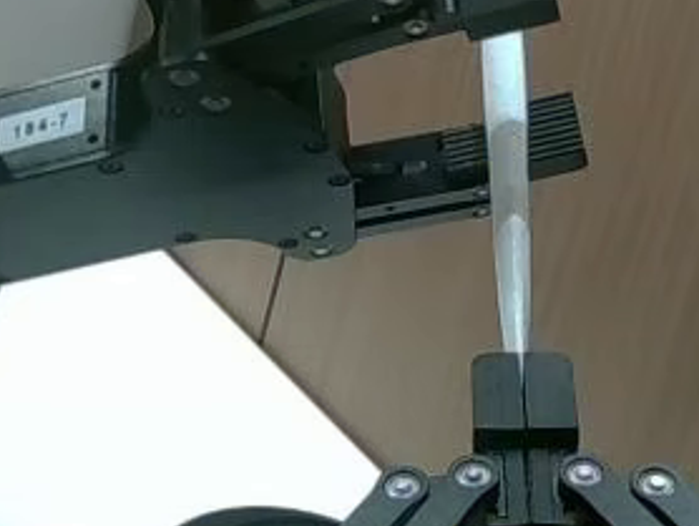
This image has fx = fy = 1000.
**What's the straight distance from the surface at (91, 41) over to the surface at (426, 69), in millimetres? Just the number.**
456

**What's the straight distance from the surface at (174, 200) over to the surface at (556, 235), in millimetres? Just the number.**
240

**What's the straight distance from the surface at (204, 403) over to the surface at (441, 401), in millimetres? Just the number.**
153

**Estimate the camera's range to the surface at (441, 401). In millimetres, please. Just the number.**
526

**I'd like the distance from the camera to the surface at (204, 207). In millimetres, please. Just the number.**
256

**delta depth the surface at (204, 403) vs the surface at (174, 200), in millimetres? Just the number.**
349

